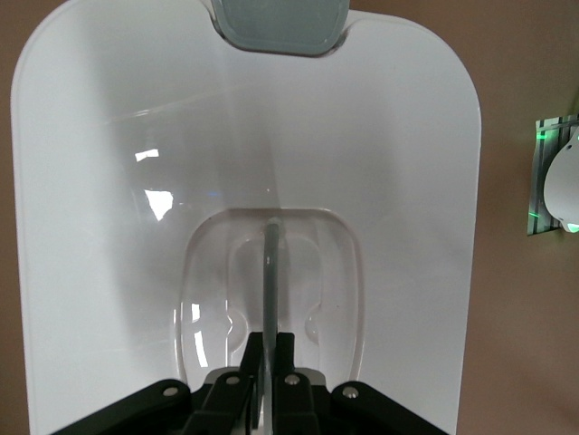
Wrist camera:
How far do you reckon the spot at pixel column 105, row 374 is from the spot at pixel column 164, row 59 in mm?
157 mm.
So how far away from us is the spot at pixel column 89, row 27 in this picture in mm?
156 mm.
For this image, determine the depth of the spot at pixel column 398, row 53. Give it in mm.
182 mm.
Now find how far the spot at pixel column 205, row 319 is from the spot at pixel column 89, row 27. Give it in mm.
149 mm.
